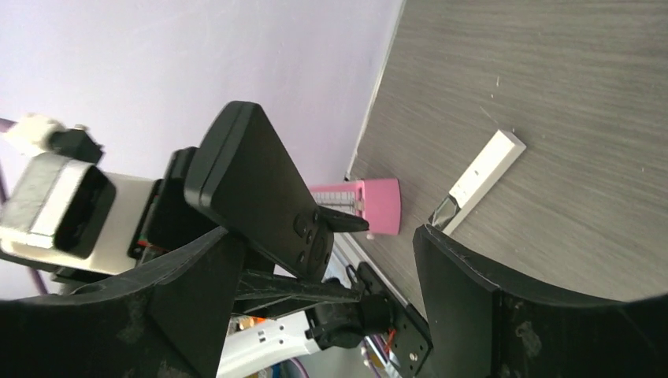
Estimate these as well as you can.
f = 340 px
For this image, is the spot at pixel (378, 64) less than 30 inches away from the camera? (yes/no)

yes

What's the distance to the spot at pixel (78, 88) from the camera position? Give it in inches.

Approximately 19.8 inches.

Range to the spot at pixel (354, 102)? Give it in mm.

The spot at pixel (354, 102) sits about 711 millimeters away.

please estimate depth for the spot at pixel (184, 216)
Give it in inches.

The spot at pixel (184, 216) sits about 7.9 inches away.

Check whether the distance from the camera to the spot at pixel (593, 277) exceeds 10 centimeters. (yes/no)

yes

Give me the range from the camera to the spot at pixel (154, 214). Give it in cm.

About 18.7 centimeters from the camera.

